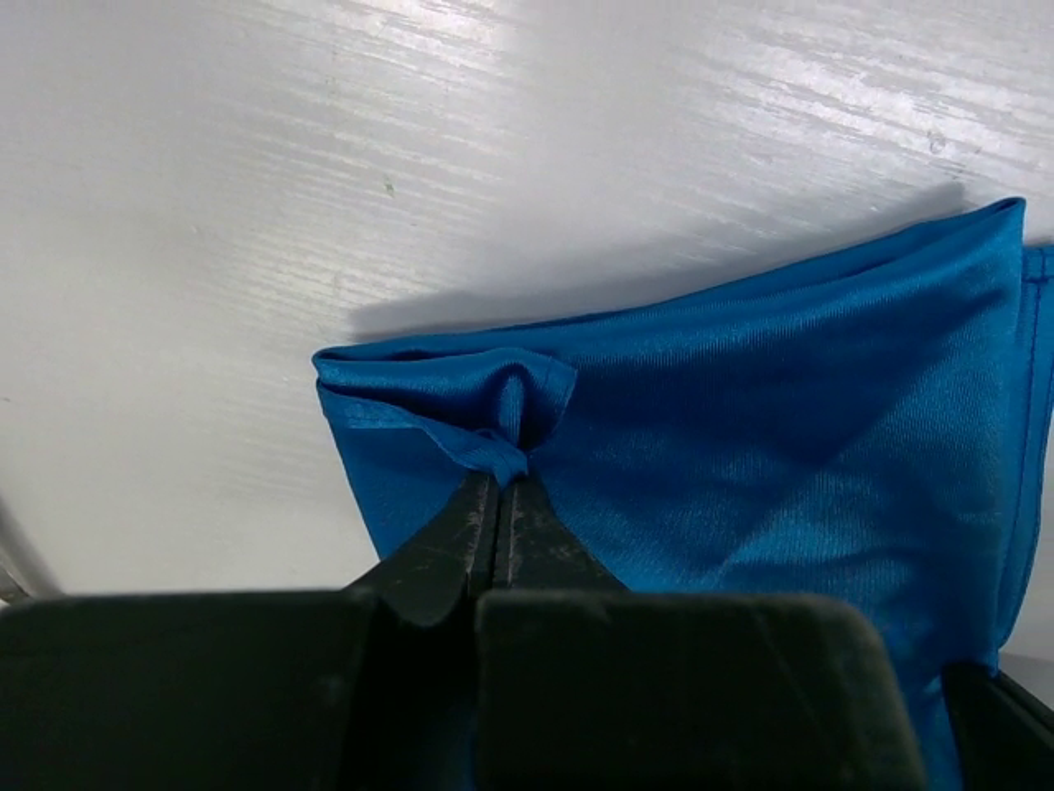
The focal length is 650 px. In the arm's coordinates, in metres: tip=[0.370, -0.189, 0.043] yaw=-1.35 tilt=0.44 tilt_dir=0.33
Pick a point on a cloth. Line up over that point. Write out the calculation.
Cloth: pixel (820, 424)
Spot straight below the gripper: (510, 446)
Gap right in the image ≈ 0.080 m
Gap up in the image ≈ 0.001 m
Image right, in the arm's axes = (cos(yaw), sin(yaw)) = (cos(-1.35), sin(-1.35)) = (0.219, -0.976)
Image up, in the arm's axes = (-sin(yaw), cos(yaw)) = (0.976, 0.219)
Move = gap right · image right + gap up · image up = 0.080 · (0.219, -0.976) + 0.001 · (0.976, 0.219) = (0.018, -0.078) m
Goal = tip + move = (0.370, -0.189) + (0.018, -0.078) = (0.388, -0.267) m
Length of the move = √(0.018² + (-0.078)²) = 0.080 m
Lined up before the move (within 0.02 m)? 0.080 ≥ 0.02, so no
